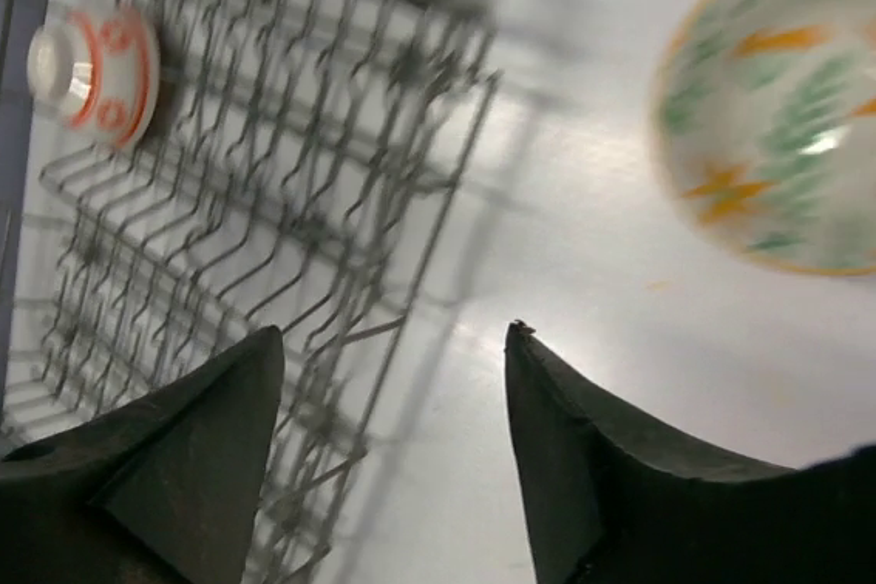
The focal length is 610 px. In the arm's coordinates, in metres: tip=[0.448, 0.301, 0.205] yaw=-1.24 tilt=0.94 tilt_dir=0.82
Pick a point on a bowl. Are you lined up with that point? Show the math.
Bowl: at (776, 98)
Spot straight below the gripper: (611, 276)
Error right in the image: about 0.072 m
Error up in the image: about 0.079 m
Image right, in the arm's axes = (cos(yaw), sin(yaw)) = (cos(-1.24), sin(-1.24)) = (0.325, -0.946)
Image up, in the arm's axes = (-sin(yaw), cos(yaw)) = (0.946, 0.325)
Move = error right * image right + error up * image up = 0.072 * (0.325, -0.946) + 0.079 * (0.946, 0.325) = (0.098, -0.042) m
Target = tip + move = (0.448, 0.301) + (0.098, -0.042) = (0.546, 0.259) m
Length of the move = sqrt(0.098^2 + (-0.042)^2) = 0.107 m
Lined up (within 0.02 m)? 0.107 >= 0.02, so no
